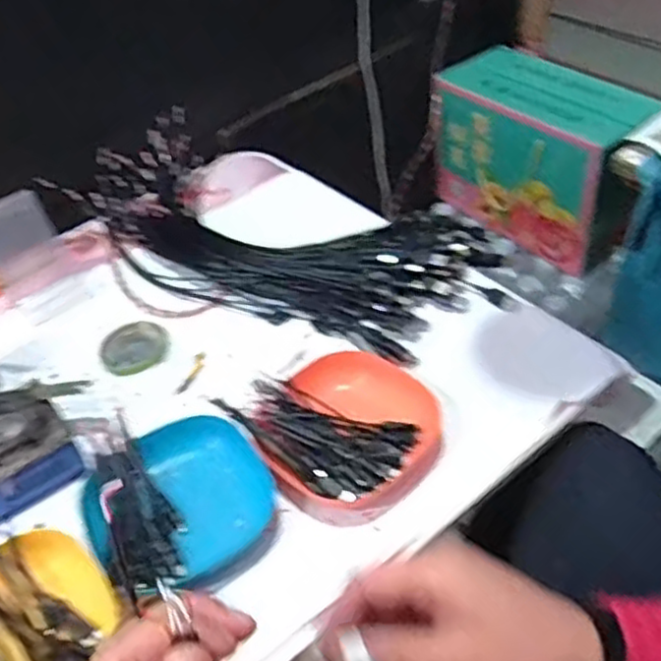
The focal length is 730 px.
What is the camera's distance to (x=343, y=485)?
0.556m

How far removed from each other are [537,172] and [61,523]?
0.826 meters

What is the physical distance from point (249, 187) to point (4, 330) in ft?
1.125

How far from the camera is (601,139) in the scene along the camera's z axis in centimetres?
98.4

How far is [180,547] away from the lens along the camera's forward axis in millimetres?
560

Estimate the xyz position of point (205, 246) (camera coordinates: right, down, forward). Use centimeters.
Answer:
(-14.2, -9.5, 83.0)

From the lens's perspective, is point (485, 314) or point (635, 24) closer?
point (485, 314)

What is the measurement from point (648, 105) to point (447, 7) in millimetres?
337

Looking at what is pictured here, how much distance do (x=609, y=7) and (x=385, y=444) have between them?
88.9 centimetres

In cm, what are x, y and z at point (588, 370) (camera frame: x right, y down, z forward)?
(22.6, 3.5, 64.1)

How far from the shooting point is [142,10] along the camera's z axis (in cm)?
97.1

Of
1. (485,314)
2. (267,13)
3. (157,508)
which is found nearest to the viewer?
(157,508)

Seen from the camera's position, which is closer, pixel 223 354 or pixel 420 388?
pixel 420 388

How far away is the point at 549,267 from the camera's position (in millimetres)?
1167

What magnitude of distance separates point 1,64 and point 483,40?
28.80 inches

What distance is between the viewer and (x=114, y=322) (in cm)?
76.2

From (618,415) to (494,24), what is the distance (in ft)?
2.149

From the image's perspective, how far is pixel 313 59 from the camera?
3.346 ft

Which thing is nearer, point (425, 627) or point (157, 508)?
point (425, 627)

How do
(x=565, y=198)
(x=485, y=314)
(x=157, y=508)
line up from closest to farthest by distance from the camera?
(x=157, y=508) < (x=485, y=314) < (x=565, y=198)

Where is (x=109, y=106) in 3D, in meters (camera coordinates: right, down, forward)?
(-0.310, -0.314, 1.026)

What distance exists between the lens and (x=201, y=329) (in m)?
0.738

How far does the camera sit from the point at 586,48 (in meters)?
1.113
